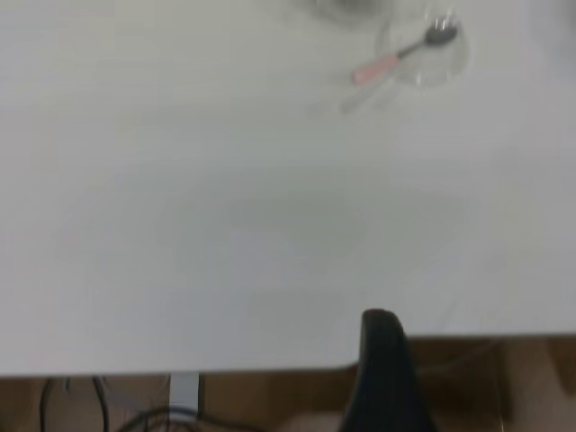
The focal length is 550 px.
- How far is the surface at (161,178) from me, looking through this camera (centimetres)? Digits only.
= 50.4
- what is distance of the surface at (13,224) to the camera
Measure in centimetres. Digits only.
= 48.8
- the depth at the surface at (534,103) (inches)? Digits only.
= 20.8
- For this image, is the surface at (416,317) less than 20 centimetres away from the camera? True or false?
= false
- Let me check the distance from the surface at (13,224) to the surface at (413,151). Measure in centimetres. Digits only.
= 36.4
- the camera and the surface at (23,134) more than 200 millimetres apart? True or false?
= true
